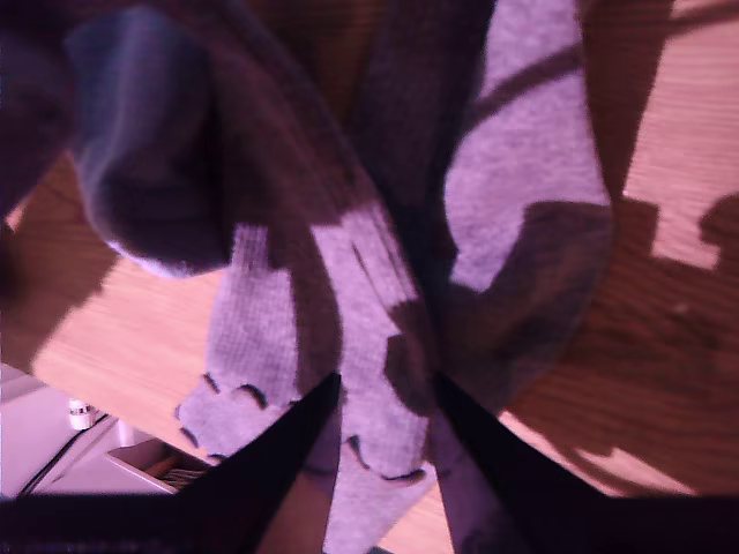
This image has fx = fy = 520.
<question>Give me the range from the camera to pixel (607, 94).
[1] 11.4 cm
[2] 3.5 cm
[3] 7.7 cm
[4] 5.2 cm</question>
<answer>[1] 11.4 cm</answer>
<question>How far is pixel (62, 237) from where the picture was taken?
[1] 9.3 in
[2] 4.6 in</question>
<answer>[1] 9.3 in</answer>
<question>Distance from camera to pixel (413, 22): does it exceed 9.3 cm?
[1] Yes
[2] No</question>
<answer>[1] Yes</answer>
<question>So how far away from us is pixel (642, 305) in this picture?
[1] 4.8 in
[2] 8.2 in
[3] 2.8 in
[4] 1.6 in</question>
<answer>[1] 4.8 in</answer>
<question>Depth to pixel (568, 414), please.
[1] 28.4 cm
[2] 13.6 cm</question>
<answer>[2] 13.6 cm</answer>
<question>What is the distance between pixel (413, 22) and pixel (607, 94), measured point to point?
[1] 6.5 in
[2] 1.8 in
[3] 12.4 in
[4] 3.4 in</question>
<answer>[2] 1.8 in</answer>
